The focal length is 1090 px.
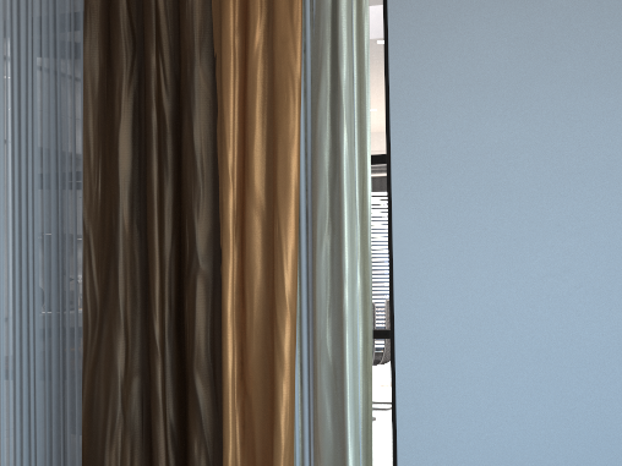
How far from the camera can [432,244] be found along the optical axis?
2.91 metres

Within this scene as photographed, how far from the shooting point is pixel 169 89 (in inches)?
122

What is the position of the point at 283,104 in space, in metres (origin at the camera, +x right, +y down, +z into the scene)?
(-0.07, -0.35, 2.94)

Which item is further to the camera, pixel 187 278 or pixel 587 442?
pixel 187 278

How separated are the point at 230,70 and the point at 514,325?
3.39 ft

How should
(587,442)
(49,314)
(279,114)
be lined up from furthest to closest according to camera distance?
(49,314) > (279,114) > (587,442)

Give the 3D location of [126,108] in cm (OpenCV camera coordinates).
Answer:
(-52, -35, 307)

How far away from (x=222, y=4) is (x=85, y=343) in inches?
40.1

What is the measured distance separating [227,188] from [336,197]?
0.30m

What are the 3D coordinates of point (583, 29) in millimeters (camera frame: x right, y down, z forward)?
(700, -522, 2797)

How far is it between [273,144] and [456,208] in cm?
52

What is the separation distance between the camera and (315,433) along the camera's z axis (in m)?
2.93

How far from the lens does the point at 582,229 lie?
110 inches

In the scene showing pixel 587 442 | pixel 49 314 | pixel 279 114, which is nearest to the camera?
pixel 587 442

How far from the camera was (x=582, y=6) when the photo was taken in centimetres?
280

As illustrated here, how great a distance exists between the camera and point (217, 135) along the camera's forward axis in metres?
3.05

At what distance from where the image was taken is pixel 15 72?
130 inches

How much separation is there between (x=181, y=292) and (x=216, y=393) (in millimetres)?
295

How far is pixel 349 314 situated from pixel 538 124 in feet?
2.29

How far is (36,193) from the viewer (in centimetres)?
327

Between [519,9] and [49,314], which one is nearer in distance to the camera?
[519,9]

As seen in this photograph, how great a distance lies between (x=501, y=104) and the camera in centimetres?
286
